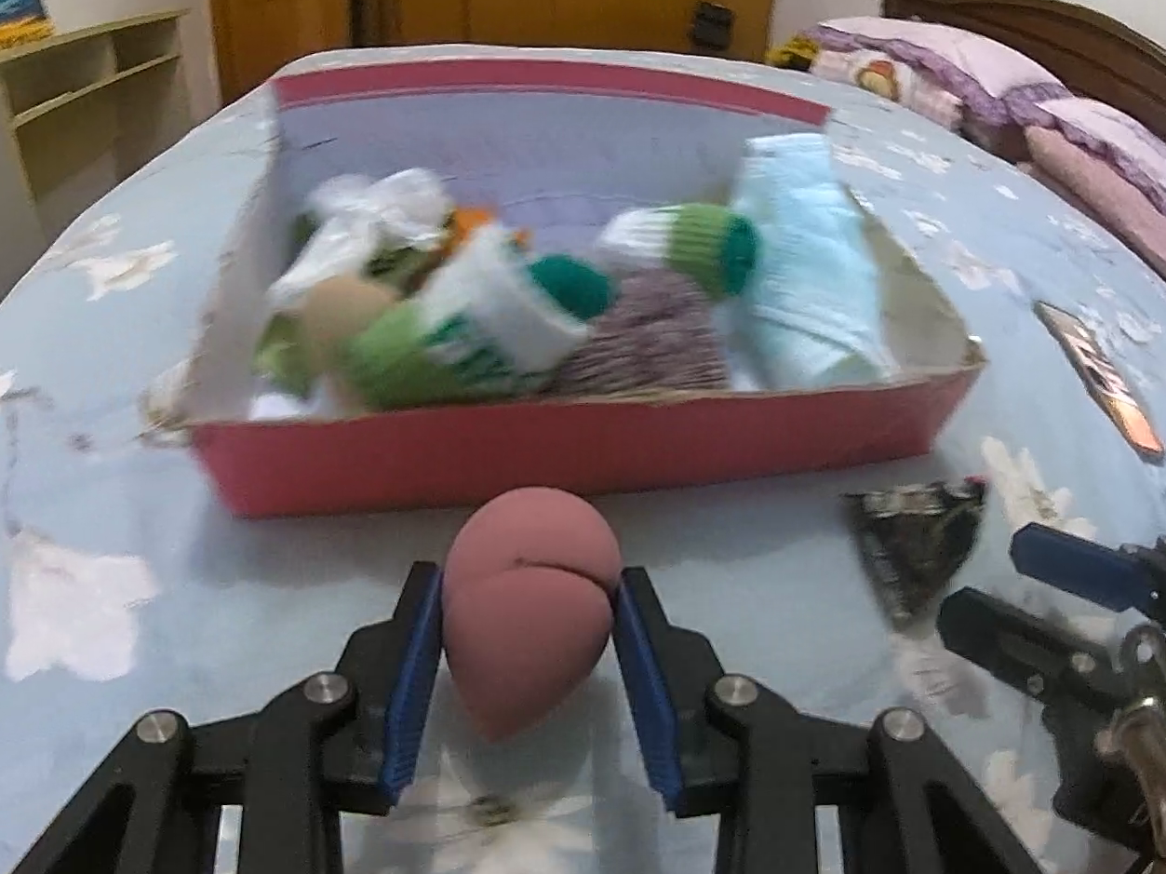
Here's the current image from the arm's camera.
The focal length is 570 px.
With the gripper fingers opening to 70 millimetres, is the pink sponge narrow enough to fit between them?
yes
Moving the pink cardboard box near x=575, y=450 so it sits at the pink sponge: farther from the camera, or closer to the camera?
closer
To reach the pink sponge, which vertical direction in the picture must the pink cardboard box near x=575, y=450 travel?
down
